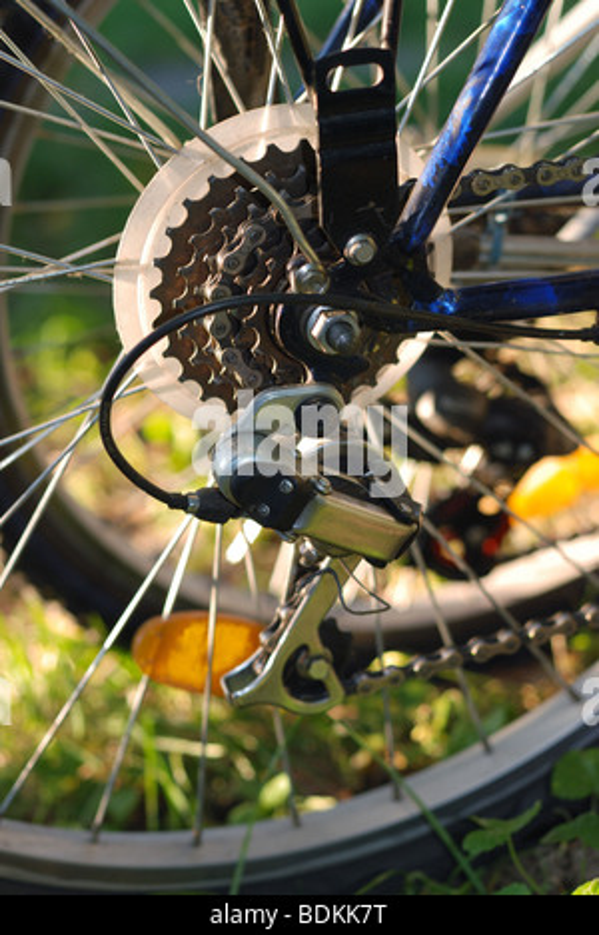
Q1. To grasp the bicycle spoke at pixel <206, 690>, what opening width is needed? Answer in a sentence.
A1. The physical width of the bicycle spoke at pixel <206, 690> comes out to 0.2 centimeters.

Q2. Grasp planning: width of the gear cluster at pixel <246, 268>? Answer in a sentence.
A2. Measured across, the gear cluster at pixel <246, 268> comes to 10.5 centimeters.

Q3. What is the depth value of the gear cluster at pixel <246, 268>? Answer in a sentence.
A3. The image puts the gear cluster at pixel <246, 268> at a depth of 70.1 centimeters.

